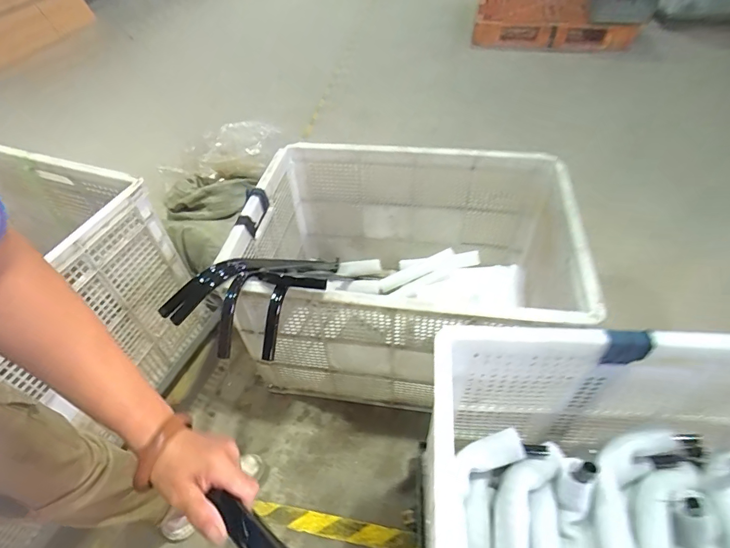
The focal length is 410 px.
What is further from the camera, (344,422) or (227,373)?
(227,373)

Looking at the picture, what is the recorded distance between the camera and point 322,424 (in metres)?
1.201

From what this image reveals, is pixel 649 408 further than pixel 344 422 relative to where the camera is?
No

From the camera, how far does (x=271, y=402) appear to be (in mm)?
1279

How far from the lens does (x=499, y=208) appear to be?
1.336m

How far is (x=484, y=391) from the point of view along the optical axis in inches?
29.59

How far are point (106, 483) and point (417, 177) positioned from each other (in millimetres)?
1059

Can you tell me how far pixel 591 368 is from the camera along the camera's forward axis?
672 millimetres

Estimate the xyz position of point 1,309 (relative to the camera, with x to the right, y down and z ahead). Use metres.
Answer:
(-0.302, 0.030, 0.342)

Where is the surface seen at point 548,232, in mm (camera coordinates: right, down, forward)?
(609, -138, 1366)

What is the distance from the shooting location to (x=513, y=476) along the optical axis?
708 mm

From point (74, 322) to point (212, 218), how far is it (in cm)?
109.2

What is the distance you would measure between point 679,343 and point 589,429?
1.067 feet

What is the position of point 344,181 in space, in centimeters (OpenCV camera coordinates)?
(-6.6, -30.1, 133.9)

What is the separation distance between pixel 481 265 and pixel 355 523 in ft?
3.020

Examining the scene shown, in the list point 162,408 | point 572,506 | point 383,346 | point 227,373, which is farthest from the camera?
point 227,373

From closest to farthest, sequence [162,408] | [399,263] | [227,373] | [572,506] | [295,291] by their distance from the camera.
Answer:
[162,408] < [572,506] < [295,291] < [227,373] < [399,263]

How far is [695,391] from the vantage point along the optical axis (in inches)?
27.92

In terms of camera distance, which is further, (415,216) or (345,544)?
(415,216)

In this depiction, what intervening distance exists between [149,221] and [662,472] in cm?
121.8

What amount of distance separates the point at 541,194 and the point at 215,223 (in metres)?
1.055

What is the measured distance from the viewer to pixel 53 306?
14.57 inches

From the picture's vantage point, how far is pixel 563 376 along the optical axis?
2.272ft
